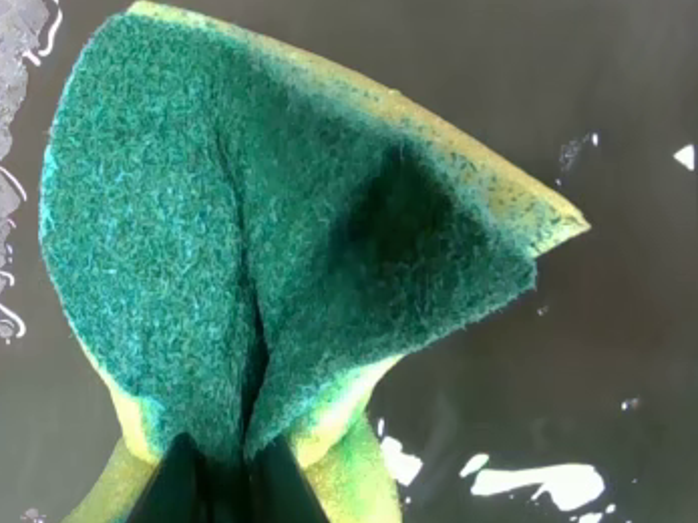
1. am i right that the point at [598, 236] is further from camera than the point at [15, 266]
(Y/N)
Y
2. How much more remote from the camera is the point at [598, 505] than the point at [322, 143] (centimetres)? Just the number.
13.9
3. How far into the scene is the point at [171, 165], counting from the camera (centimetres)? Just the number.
9.4
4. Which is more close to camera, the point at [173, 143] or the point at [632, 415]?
point at [173, 143]
